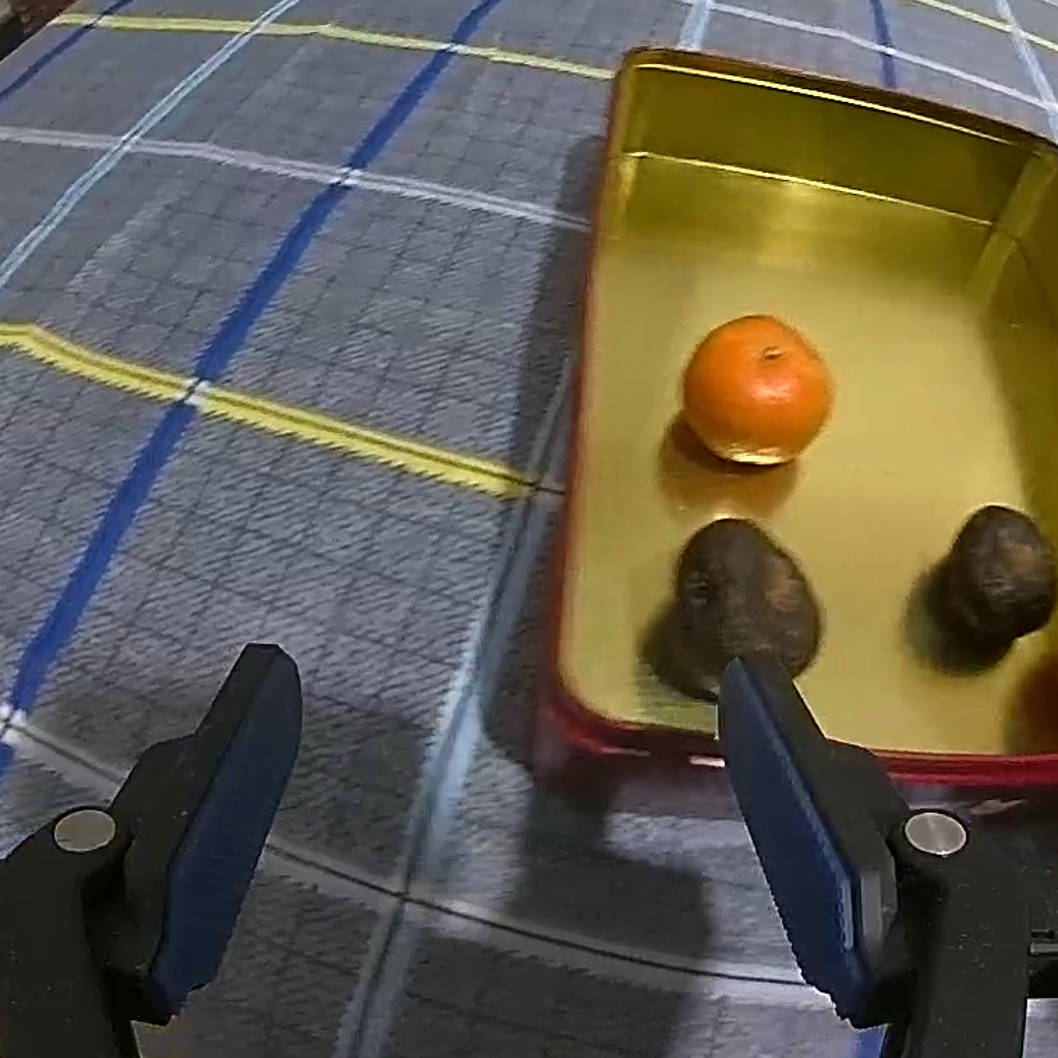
the orange at pixel <753, 384>, width
around 3.8 cm

What's the depth of the orange at pixel <753, 384> in this frame?
around 20.7 cm

What distance separates the dark wrinkled fruit at pixel <1001, 573> from the camera?
around 18.3 cm

